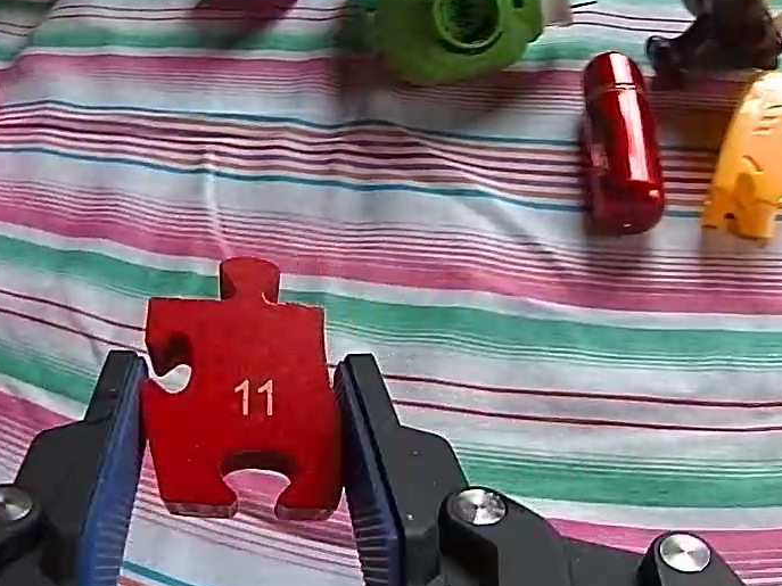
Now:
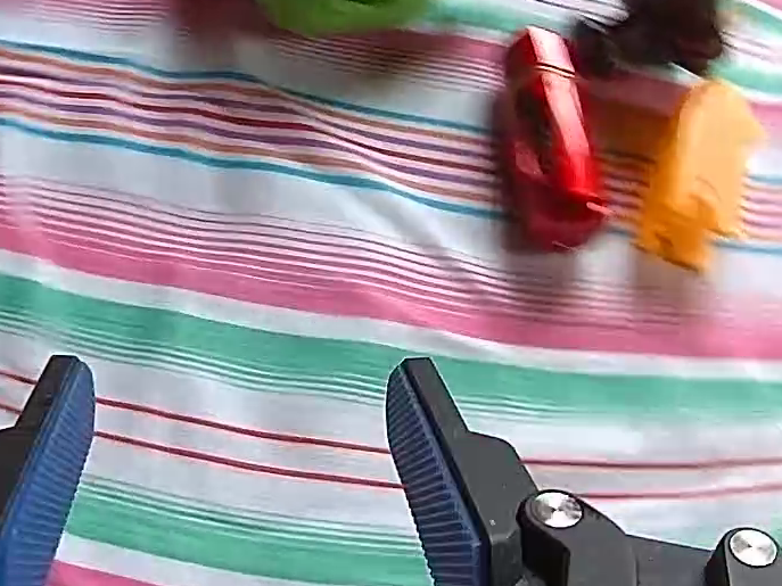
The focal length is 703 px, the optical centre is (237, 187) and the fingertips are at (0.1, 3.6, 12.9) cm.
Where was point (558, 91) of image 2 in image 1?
[622, 103]
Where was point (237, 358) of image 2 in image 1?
[374, 324]
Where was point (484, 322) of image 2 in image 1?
[563, 291]
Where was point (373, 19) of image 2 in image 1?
[478, 66]
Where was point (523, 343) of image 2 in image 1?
[595, 306]
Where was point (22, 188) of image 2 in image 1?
[219, 216]
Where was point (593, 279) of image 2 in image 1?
[662, 253]
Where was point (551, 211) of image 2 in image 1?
[615, 201]
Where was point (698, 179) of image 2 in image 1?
[746, 162]
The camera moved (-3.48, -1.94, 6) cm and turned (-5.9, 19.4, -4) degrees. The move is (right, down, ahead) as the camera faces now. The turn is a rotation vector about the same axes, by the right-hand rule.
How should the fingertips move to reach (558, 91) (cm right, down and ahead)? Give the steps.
In image 1: (622, 103)
Lens distortion: too large to triangulate
Depth by eye ≈ 18.6 cm
Right of the camera ≈ 9.2 cm
Down from the camera ≈ -2.8 cm
From the fingertips = (right, down, depth) - fingertips = (9.2, -2.8, 18.6) - (0.1, 3.6, 12.9) = (9.1, -6.4, 5.7) cm
Between the fingers? no
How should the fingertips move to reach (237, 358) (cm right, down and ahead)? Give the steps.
In image 1: (374, 324)
Lens distortion: small
Corrected for the turn = (374, 324) rotated by (5.9, -19.4, 4) degrees = (126, 250)
Parallax in x = 126 - 237 = -111 px
Pixels from centre = 126 - 237 = -111 px
Depth = (focal length · move right - pixels from centre · move ahead) / parallax = (703 · (-3.48) - (-111) · 6) / (-111) = (-2446.44 - (-666)) / (-111) = -1780.44 / (-111) = 16.0 cm
Right of the camera = (x - centre x) · depth / focal length = (237 - 237) · 16.0 / 703 = 0.0 cm
Down from the camera = (y - centre y) · depth / focal length = (358 - 187) · 16.0 / 703 = 3.9 cm
From the fingertips = (right, down, depth) - fingertips = (0.0, 3.9, 16.0) - (0.1, 3.6, 12.9) = (-0.1, 0.3, 3.1) cm
Between the fingers? no
